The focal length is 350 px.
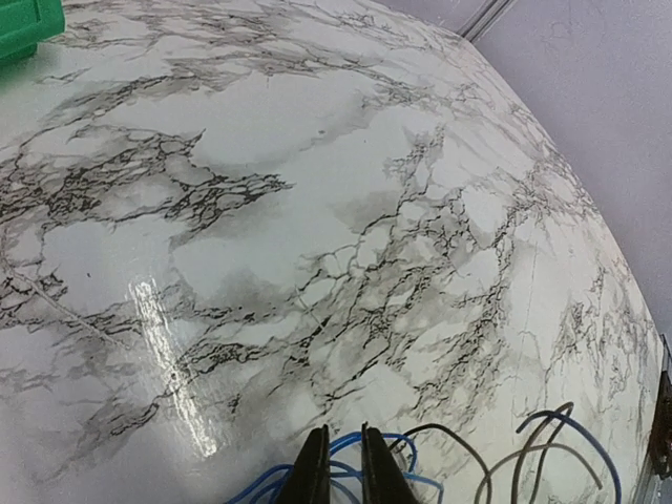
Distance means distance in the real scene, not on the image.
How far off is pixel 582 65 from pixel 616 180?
22.1 centimetres

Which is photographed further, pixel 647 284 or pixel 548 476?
pixel 647 284

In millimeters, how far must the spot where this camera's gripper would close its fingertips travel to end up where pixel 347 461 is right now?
49

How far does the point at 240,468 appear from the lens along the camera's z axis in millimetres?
111

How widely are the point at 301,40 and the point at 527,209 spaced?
0.879 ft

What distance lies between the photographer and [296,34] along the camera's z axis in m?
0.271

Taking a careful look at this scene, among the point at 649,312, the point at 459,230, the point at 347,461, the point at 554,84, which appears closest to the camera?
the point at 347,461

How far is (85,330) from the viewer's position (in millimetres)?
106

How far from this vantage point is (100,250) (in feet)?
0.397

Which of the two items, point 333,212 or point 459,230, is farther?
point 459,230

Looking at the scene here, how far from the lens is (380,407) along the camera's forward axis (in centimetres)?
15.0

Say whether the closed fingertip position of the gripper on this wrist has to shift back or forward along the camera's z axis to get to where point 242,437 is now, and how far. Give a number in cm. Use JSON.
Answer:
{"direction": "forward", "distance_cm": 2.5}

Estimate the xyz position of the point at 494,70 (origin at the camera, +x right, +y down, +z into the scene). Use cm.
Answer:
(28.5, -35.4, 56.1)

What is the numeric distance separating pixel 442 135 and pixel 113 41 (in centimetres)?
27.6

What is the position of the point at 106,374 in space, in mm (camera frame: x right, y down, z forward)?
(-85, 41, 104)

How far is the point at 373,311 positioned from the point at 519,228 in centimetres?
19.5

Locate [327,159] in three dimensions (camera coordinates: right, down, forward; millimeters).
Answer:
(-9, -61, 209)

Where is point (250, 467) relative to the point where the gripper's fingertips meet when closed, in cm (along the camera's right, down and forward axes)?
(-3.5, 2.4, 2.0)

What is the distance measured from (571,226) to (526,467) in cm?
31.6

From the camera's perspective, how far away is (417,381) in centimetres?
16.6

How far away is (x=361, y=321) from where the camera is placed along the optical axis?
0.167 metres

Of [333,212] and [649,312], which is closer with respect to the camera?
[333,212]

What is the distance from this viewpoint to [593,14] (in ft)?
1.404

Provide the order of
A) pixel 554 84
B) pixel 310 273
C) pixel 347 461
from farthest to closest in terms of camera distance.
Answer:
pixel 554 84, pixel 310 273, pixel 347 461

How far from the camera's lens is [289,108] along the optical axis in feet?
0.706

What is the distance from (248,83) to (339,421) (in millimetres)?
206

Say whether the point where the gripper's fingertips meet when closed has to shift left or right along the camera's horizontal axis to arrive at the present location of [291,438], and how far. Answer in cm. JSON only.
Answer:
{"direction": "left", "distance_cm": 2.1}
